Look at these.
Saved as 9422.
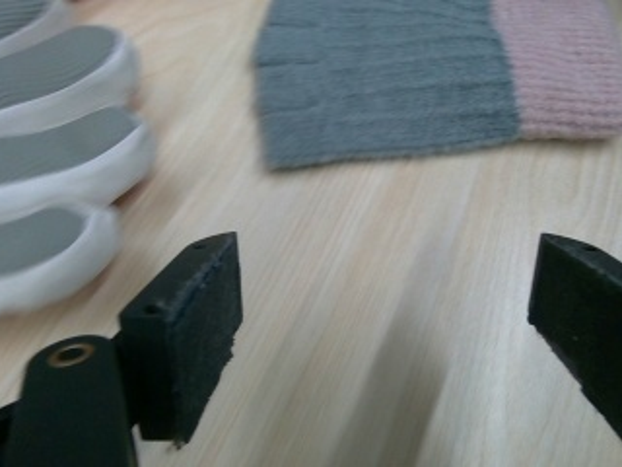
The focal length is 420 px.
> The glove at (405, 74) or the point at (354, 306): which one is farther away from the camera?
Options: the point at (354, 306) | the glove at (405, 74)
the glove at (405, 74)
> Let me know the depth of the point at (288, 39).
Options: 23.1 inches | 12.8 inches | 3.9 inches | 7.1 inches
7.1 inches
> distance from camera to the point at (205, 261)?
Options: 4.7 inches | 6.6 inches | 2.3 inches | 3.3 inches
3.3 inches
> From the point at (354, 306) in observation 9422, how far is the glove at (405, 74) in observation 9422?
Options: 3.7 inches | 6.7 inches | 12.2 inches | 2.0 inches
3.7 inches
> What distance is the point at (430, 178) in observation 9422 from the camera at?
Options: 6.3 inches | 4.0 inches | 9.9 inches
6.3 inches
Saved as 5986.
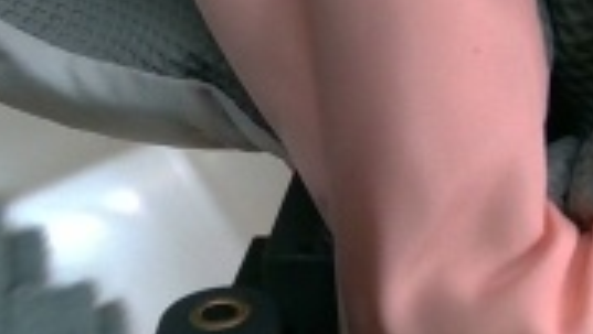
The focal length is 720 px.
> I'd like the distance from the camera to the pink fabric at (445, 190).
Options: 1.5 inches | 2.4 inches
2.4 inches
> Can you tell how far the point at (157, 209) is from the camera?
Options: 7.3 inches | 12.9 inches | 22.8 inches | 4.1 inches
12.9 inches
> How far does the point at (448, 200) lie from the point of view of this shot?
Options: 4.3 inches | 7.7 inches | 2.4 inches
2.4 inches
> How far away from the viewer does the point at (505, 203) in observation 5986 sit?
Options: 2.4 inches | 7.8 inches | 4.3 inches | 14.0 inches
2.4 inches
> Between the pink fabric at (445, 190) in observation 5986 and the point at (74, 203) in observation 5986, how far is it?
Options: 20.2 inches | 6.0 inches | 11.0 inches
11.0 inches
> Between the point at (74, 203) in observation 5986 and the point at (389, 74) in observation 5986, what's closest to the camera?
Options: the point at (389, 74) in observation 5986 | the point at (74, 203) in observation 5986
the point at (389, 74) in observation 5986
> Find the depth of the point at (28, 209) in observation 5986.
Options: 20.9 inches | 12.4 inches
12.4 inches
